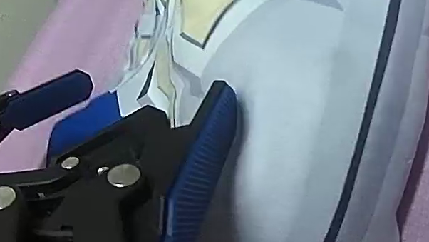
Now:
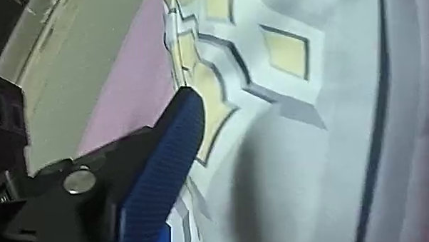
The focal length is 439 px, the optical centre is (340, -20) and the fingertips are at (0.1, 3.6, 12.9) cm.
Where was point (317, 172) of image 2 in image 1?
[328, 49]
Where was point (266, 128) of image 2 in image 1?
[275, 12]
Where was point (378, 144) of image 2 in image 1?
[390, 31]
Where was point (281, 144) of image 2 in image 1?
[289, 27]
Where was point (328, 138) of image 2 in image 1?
[344, 19]
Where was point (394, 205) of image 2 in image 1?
[399, 91]
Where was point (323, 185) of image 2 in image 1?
[334, 60]
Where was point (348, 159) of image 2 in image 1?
[363, 38]
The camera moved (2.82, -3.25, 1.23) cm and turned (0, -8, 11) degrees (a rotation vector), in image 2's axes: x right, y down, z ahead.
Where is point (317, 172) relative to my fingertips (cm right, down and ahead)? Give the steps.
In image 1: (328, 49)
Lens distortion: too large to triangulate
Depth by eye ≈ 12.9 cm
Right of the camera ≈ -0.7 cm
Down from the camera ≈ 6.0 cm
From the fingertips = (right, down, depth) − fingertips = (-0.7, 6.0, 12.9) − (0.1, 3.6, 12.9) = (-0.8, 2.4, 0.0) cm
Between the fingers? no
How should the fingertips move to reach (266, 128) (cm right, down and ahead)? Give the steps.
In image 1: (275, 12)
Lens distortion: too large to triangulate
Depth by eye ≈ 14.3 cm
Right of the camera ≈ -2.5 cm
Down from the camera ≈ 5.1 cm
From the fingertips = (right, down, depth) − fingertips = (-2.5, 5.1, 14.3) − (0.1, 3.6, 12.9) = (-2.6, 1.5, 1.4) cm
Between the fingers? maybe
